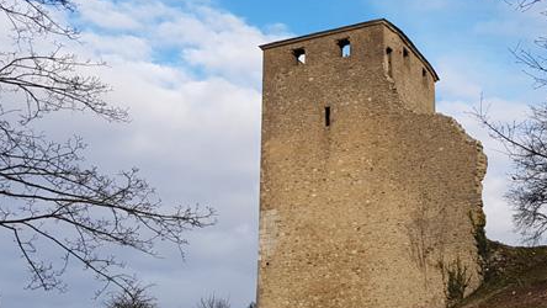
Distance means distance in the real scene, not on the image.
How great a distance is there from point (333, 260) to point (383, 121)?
469 cm

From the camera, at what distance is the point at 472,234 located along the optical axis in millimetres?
20517

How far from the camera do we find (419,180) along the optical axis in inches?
845

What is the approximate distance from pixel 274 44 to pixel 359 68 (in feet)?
11.3

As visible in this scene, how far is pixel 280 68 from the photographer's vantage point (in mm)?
24430

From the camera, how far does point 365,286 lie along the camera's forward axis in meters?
21.3

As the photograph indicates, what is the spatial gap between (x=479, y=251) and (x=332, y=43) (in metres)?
8.39

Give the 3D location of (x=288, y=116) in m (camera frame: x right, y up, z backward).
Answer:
(0.55, 1.26, -23.83)

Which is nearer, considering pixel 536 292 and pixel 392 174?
pixel 536 292

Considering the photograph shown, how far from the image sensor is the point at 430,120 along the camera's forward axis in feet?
71.7

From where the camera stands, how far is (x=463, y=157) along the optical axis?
69.2 feet

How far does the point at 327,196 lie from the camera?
22.5 metres

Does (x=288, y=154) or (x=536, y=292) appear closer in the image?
(x=536, y=292)

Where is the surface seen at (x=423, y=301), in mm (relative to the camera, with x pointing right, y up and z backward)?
(4432, -4350, -20450)

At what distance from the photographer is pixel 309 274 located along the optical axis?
2224cm

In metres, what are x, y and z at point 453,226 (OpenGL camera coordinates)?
(5.42, -2.16, -20.73)

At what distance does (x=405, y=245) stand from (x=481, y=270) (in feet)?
7.66

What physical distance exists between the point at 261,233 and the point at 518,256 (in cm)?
837

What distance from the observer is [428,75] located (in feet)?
84.9

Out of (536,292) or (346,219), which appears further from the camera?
(346,219)

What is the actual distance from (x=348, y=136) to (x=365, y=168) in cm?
124
